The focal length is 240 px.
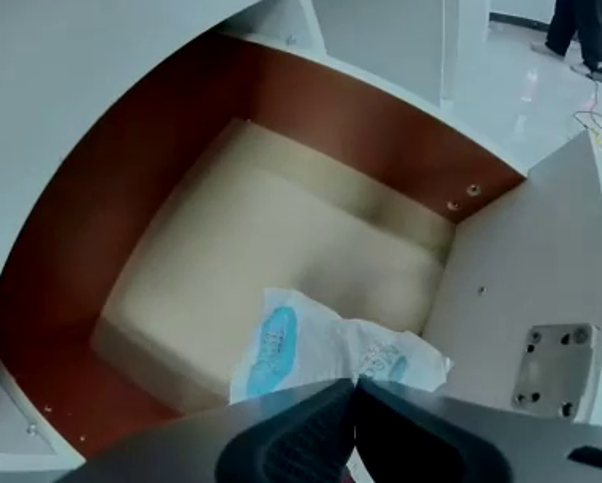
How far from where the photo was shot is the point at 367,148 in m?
0.200

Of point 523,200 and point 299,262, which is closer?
point 523,200

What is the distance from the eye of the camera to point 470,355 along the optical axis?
0.120m

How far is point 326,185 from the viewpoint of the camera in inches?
9.35

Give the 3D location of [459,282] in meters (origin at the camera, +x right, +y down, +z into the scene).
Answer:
(0.134, 0.033, 0.173)

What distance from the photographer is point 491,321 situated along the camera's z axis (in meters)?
0.117

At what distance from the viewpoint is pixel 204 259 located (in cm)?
22.8

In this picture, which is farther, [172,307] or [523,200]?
[172,307]

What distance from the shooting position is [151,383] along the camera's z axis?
0.636 feet

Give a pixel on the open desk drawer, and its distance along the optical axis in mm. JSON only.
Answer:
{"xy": [261, 235], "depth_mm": 233}

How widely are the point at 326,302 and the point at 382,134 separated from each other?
15.3cm

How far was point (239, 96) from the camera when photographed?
223mm

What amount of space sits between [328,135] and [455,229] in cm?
15.7

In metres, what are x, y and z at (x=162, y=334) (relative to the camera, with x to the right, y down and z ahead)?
(-0.132, 0.083, 0.209)

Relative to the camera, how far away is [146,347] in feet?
0.674

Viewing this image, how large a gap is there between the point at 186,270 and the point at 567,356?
0.920ft

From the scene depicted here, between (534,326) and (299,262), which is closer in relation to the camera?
(534,326)
